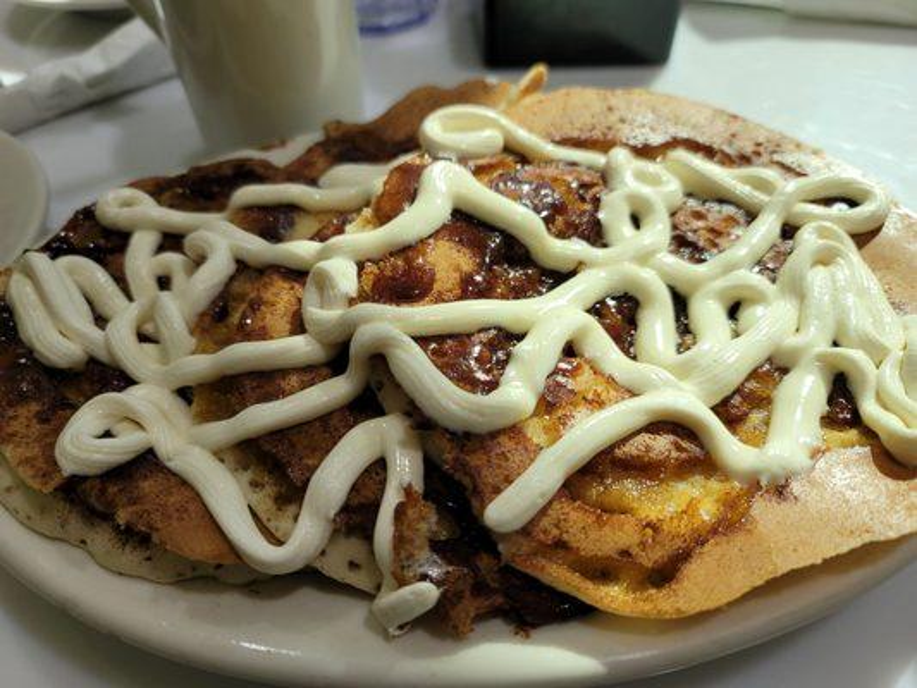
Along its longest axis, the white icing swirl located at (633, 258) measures 9.8 inches.
